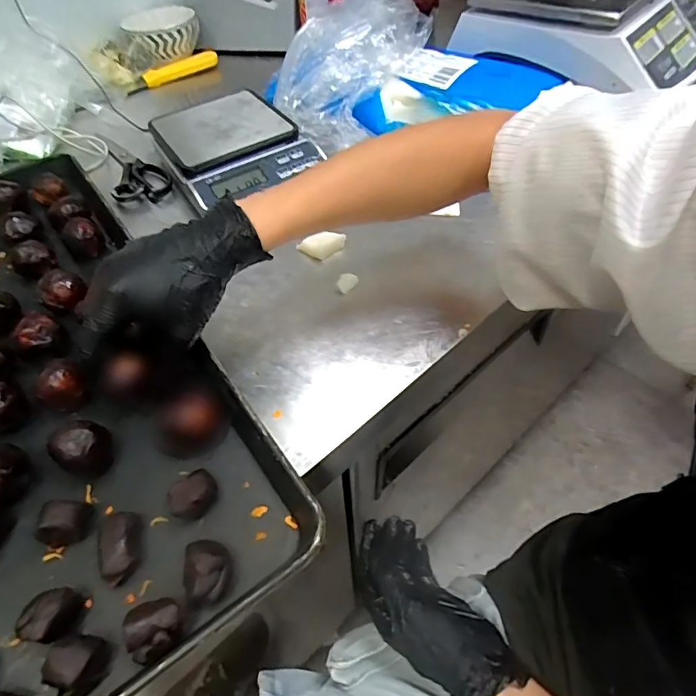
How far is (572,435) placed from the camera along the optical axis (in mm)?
1198

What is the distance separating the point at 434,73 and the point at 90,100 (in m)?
0.501

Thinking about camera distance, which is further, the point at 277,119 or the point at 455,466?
the point at 455,466

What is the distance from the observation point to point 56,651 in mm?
265

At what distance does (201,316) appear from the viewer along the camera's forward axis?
34.5cm

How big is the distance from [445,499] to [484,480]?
10.5 centimetres

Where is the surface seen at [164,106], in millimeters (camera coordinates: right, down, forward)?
(-289, -380, 738)

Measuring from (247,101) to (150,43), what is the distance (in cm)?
28.1

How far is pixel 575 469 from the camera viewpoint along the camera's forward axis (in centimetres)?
116.0

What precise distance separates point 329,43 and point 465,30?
0.207 meters

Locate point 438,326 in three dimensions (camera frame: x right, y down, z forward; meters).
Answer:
(0.078, -0.020, 0.431)

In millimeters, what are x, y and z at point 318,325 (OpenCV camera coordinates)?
(-27, -21, 437)

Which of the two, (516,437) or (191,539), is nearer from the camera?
(191,539)

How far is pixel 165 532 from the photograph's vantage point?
1.069 ft

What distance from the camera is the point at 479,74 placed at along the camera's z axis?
60.8cm

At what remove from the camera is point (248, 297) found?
462 mm

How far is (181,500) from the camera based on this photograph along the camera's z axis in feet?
1.037

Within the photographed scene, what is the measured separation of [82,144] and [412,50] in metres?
0.457

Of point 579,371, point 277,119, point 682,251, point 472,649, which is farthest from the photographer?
point 579,371

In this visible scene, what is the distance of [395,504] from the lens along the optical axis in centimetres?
106.1

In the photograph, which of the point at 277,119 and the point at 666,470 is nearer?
the point at 277,119

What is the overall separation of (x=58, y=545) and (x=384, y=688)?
0.923 feet

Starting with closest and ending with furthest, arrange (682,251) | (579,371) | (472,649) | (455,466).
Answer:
1. (682,251)
2. (472,649)
3. (455,466)
4. (579,371)
